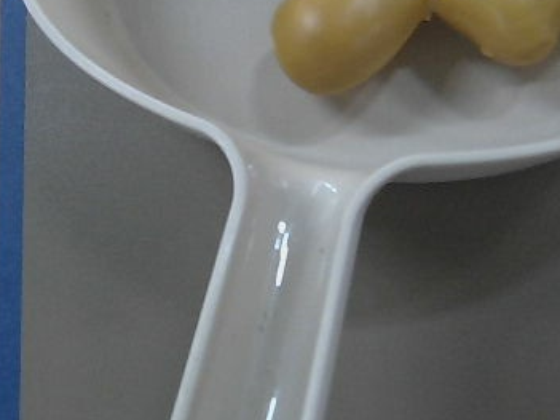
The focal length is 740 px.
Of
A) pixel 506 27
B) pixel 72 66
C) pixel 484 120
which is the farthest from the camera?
pixel 72 66

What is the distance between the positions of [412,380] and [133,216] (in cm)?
10.3

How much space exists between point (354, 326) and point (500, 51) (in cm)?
9.1

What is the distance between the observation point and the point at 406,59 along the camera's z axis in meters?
0.238

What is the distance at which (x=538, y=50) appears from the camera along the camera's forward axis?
0.214 metres

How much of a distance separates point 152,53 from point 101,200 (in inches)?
2.06

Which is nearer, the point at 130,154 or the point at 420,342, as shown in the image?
the point at 420,342

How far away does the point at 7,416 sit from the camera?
239 mm

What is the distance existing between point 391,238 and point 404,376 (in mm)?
42

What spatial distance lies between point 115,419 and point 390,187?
0.373 ft

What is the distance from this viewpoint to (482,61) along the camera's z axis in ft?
0.768

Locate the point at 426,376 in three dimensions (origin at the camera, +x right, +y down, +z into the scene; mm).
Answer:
(44, 49, 223)

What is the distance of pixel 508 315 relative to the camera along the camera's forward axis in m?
0.223

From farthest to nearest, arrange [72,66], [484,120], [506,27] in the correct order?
[72,66], [484,120], [506,27]

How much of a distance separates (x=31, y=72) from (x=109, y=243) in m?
0.069

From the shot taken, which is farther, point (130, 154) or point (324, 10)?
point (130, 154)

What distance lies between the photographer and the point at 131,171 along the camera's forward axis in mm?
247

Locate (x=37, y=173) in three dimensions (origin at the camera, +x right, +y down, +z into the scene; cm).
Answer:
(-8.4, -1.3, 25.2)

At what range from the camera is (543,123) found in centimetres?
22.8

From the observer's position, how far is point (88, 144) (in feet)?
0.823

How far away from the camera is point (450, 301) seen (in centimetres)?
22.6

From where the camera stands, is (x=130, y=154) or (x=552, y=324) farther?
(x=130, y=154)

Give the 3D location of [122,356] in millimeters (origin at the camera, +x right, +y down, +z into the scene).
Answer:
(-51, 47, 237)
